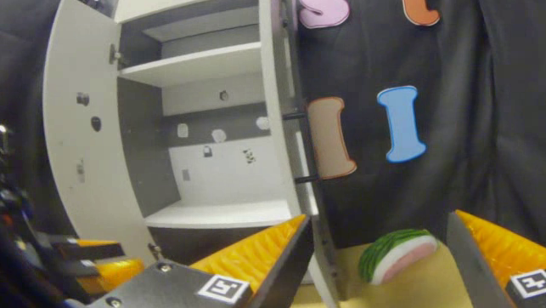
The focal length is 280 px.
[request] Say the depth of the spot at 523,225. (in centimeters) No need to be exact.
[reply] 75 cm
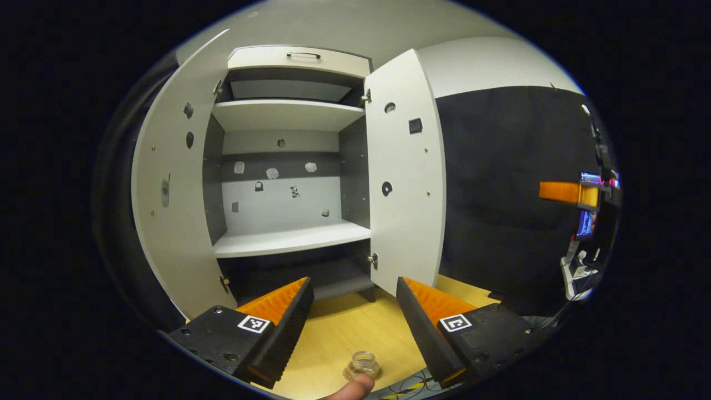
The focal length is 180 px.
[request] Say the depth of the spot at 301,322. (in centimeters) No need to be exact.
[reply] 10 cm
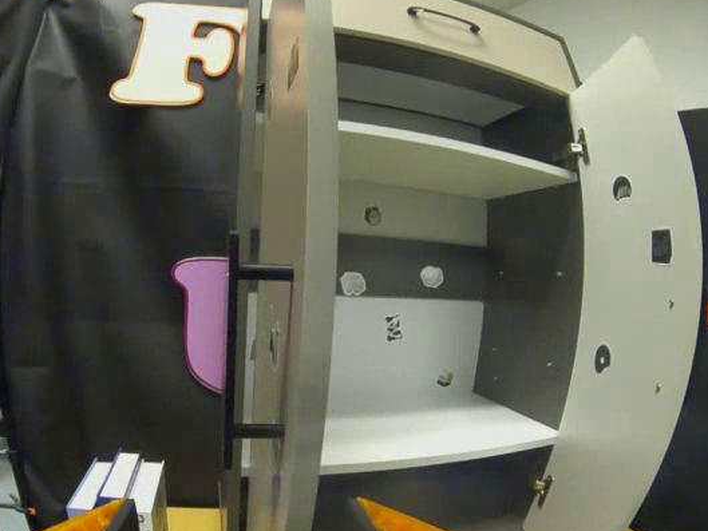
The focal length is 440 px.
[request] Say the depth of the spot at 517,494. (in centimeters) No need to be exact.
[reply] 61 cm
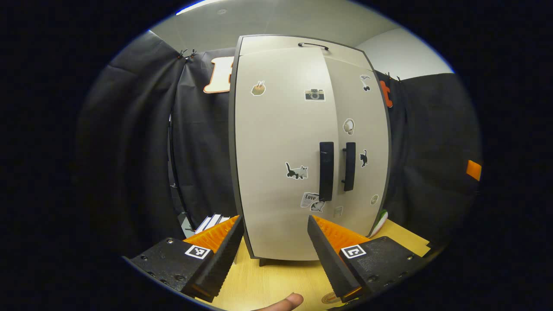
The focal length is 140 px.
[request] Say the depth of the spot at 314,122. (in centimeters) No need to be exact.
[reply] 35 cm
